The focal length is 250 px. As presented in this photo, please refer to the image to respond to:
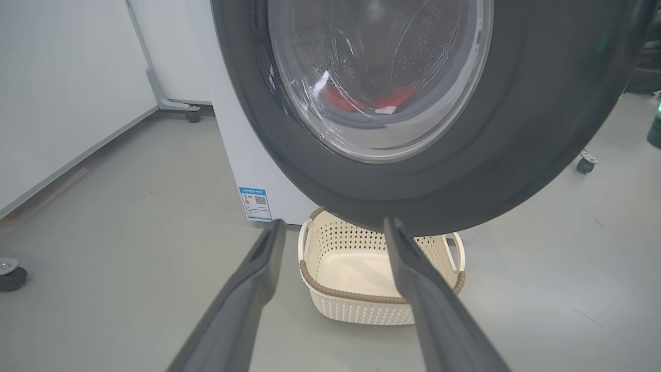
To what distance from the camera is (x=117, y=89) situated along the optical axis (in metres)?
0.939

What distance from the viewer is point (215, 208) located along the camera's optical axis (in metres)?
0.758

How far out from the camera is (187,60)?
1025 mm

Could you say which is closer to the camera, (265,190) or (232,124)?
(232,124)

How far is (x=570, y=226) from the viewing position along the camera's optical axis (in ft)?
2.439

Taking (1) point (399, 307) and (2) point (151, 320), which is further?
(2) point (151, 320)

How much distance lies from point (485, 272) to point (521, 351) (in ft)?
0.594

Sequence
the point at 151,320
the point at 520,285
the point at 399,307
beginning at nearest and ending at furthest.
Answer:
the point at 399,307 → the point at 151,320 → the point at 520,285

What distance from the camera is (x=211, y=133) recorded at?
1116 millimetres

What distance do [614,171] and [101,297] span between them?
1.749 meters

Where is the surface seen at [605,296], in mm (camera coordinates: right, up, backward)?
(642, -233, -566)

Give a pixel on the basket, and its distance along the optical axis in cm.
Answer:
[356, 274], 59.4 cm

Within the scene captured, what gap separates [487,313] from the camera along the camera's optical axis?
0.533 metres

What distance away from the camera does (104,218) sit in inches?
28.14

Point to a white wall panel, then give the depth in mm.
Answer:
(62, 88), 741 mm

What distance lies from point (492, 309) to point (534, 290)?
0.130 meters

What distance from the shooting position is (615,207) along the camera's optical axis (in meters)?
0.813

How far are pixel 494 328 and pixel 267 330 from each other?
0.457 metres

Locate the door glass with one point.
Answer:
[377,78]

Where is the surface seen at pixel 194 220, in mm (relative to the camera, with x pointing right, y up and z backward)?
(-392, -65, -716)
